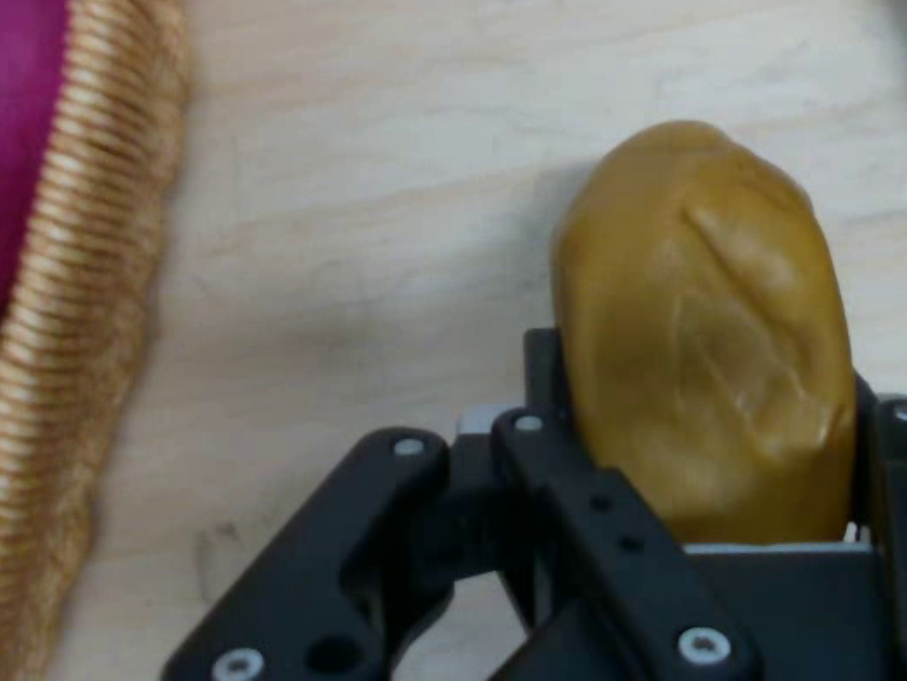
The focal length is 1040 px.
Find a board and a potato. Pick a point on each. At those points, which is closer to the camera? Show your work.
Board: at (403, 111), depth: about 24.9 cm
Potato: at (707, 353), depth: about 15.1 cm
Comparison: 15.1 < 24.9
Closer to the camera: potato
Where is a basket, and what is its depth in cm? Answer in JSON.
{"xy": [120, 196], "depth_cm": 20.2}
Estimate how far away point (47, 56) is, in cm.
20.9
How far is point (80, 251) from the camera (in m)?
0.189
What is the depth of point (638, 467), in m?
0.148
